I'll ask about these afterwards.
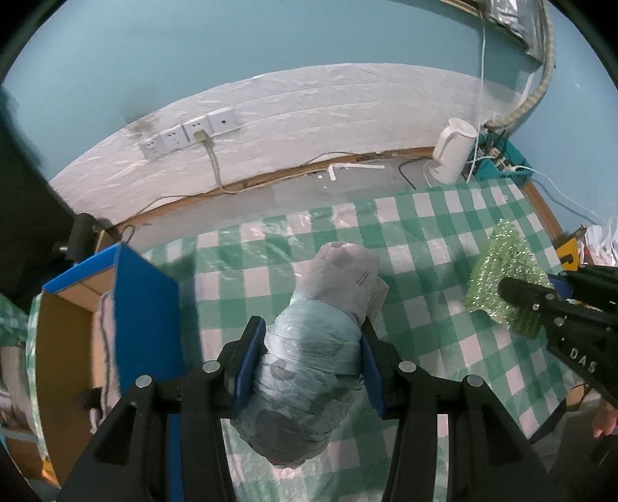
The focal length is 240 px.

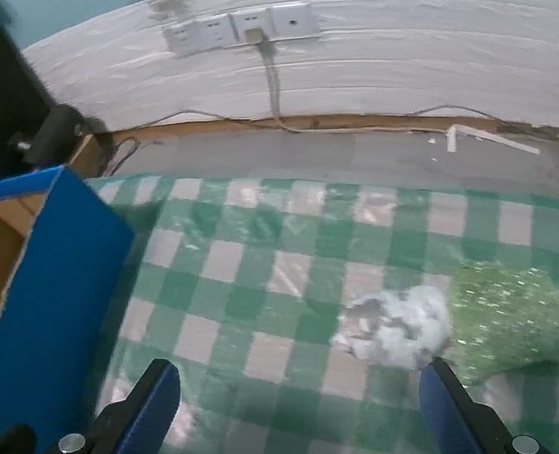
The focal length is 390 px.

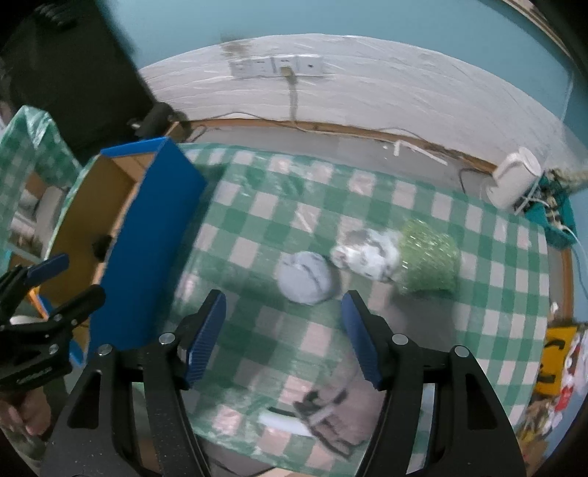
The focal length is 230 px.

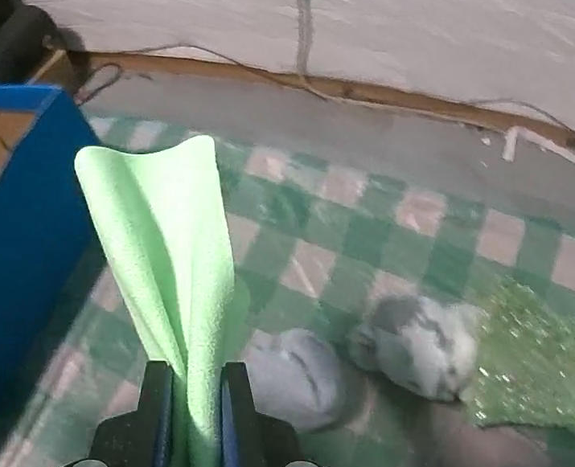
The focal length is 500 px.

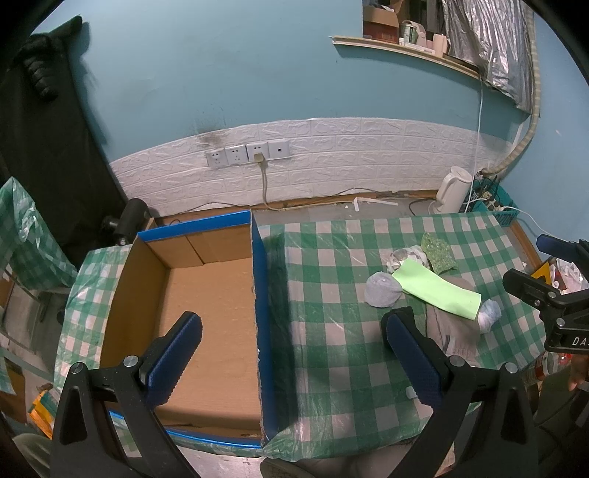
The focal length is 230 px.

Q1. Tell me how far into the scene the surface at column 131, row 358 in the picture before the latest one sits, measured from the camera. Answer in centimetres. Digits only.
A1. 30.2

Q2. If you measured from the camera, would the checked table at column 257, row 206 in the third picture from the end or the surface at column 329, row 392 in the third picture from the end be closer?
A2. surface at column 329, row 392 in the third picture from the end

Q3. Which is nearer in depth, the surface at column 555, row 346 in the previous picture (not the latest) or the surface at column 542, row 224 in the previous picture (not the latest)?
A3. surface at column 555, row 346 in the previous picture (not the latest)

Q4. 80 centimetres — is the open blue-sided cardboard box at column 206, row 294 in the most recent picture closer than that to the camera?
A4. Yes

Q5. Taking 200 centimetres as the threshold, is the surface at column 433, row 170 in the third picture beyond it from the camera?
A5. No

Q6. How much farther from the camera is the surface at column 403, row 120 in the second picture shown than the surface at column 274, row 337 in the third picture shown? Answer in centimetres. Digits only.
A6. 60.6

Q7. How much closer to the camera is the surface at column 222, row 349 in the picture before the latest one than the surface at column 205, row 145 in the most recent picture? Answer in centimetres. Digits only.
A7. 64.9

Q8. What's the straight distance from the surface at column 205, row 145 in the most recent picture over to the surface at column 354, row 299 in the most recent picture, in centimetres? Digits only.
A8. 78.2

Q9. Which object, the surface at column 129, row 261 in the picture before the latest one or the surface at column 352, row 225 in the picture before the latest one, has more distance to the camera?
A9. surface at column 352, row 225 in the picture before the latest one

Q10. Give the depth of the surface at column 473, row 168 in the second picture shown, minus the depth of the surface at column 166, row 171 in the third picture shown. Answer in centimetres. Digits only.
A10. 51.6

